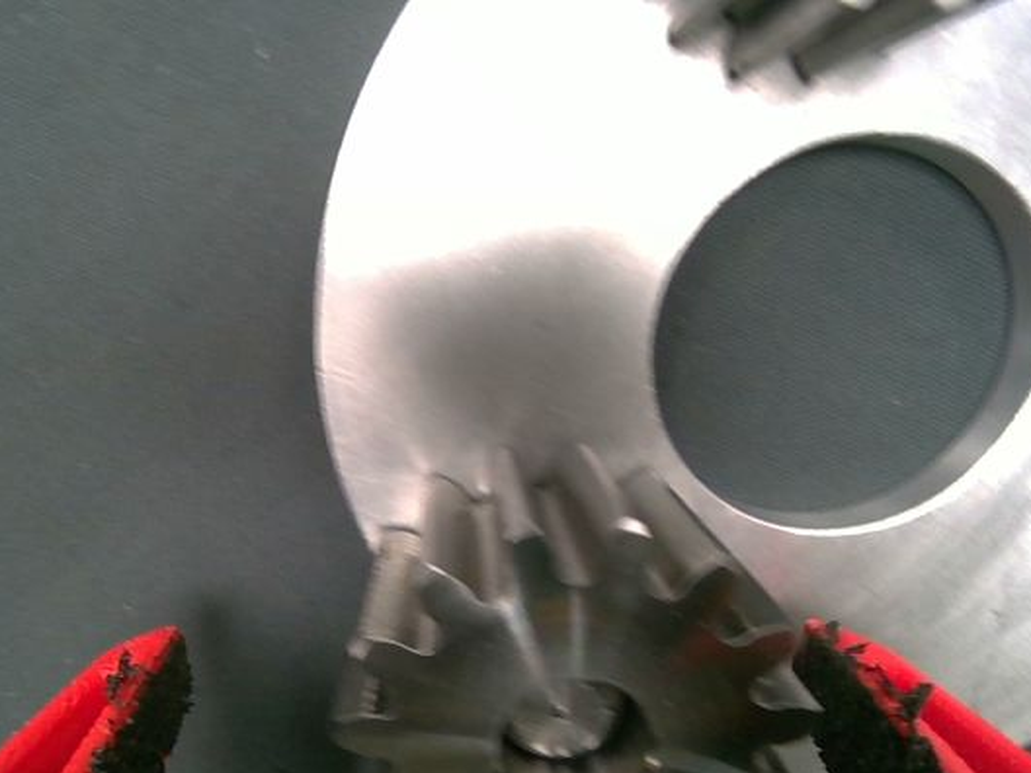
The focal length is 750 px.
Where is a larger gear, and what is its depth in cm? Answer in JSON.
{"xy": [569, 682], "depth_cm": 7.8}
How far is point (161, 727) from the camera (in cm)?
9.1
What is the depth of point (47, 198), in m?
0.099
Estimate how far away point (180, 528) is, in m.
0.111
